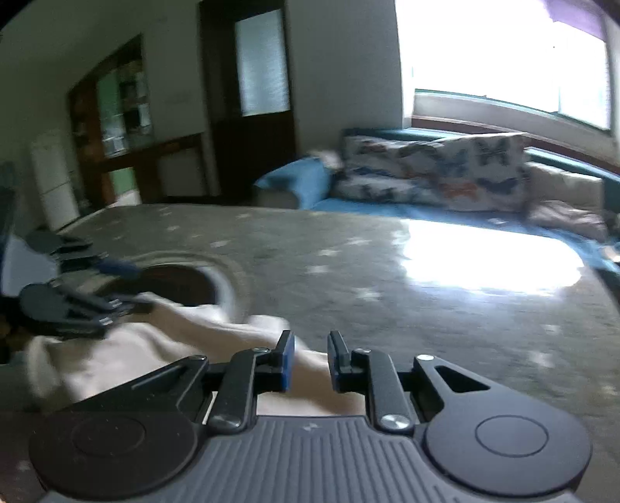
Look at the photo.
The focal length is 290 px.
<question>Taking depth into account, what's the distance between the surface at <207, 383> and the surface at <352, 276>? Give it in cm.</question>
<answer>About 25.1 cm, straight-line.</answer>
<question>How far is the surface at <419, 293> from me, looking through this camera? Give it in cm.</question>
<answer>It's about 28.3 cm away.</answer>
<question>Let me know the depth of the surface at <352, 276>. Give it in cm.</question>
<answer>About 31.7 cm.</answer>
<question>what is distance of the surface at <156, 319> to the camera
Give it in cm.</question>
<answer>Its depth is about 25.8 cm.</answer>
<question>How much distance lies between the surface at <343, 128> and the surface at <419, 293>, point to point? Give it in cm.</question>
<answer>177.5 cm or so.</answer>
<question>Is the gap between the camera and the surface at <207, 383> smaller than 5.5 cm? Reply YES or NO.</question>
<answer>NO</answer>
<question>the surface at <343, 128> or the surface at <150, 154> nearer to camera</question>
<answer>Should be the surface at <343, 128>.</answer>
